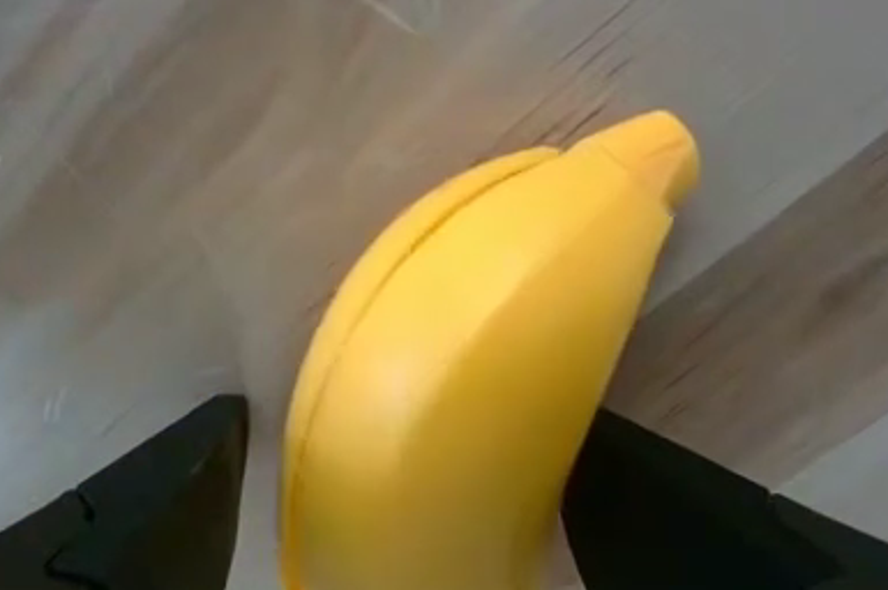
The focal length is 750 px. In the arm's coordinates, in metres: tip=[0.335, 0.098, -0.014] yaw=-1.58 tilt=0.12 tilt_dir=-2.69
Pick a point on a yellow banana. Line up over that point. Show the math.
Yellow banana: pixel (464, 392)
Spot straight below the gripper: (412, 437)
Gap right in the picture ≈ 0.003 m
Gap up in the picture ≈ 0.020 m
Picture right, in the arm's axes = (cos(yaw), sin(yaw)) = (cos(-1.58), sin(-1.58)) = (-0.009, -1.000)
Picture up, in the arm's axes = (-sin(yaw), cos(yaw)) = (1.000, -0.009)
Move = gap right · picture right + gap up · picture up = 0.003 · (-0.009, -1.000) + 0.020 · (1.000, -0.009) = (0.020, -0.003) m
New position = tip + move = (0.335, 0.098) + (0.020, -0.003) = (0.355, 0.095) m
Distance to move = √(0.020² + (-0.003)²) = 0.02022 m
Already lined up (within 0.02 m)? 0.02022 ≥ 0.02, so no
